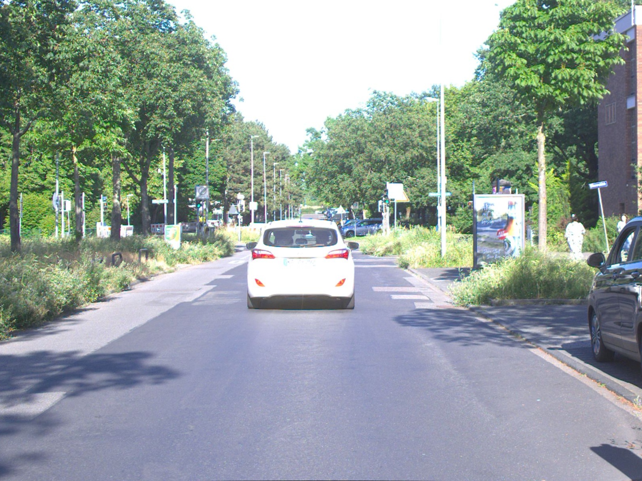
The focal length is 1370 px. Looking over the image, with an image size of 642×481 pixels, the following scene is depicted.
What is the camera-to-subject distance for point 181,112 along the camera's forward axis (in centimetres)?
4723

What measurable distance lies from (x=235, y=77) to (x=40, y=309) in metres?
40.1

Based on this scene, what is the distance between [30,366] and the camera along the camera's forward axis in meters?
14.6

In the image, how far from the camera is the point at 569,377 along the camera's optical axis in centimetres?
1347

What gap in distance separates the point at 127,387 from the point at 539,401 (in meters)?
3.68

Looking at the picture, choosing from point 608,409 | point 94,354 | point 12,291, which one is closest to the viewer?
point 608,409

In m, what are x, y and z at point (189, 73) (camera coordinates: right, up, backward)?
(-4.57, 5.81, -48.02)

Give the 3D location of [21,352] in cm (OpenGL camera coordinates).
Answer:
(-357, -133, -1641)

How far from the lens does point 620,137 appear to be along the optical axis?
64.1 meters

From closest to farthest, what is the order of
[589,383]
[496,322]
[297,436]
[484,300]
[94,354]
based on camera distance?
1. [297,436]
2. [589,383]
3. [94,354]
4. [496,322]
5. [484,300]

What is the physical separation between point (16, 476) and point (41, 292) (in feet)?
43.0

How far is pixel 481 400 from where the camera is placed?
11.7 m

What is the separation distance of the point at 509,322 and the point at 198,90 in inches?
1161

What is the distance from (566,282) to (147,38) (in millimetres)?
30169

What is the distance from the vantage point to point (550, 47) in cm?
2482

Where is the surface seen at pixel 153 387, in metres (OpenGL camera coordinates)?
(-1.52, -1.32, -12.46)

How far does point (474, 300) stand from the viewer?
24.5m

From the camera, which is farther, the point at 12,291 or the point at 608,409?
the point at 12,291

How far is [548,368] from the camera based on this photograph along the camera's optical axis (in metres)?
14.2

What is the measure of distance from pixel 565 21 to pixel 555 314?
6.34m

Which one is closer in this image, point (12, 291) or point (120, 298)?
point (12, 291)

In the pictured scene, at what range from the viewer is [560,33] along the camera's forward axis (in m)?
24.1
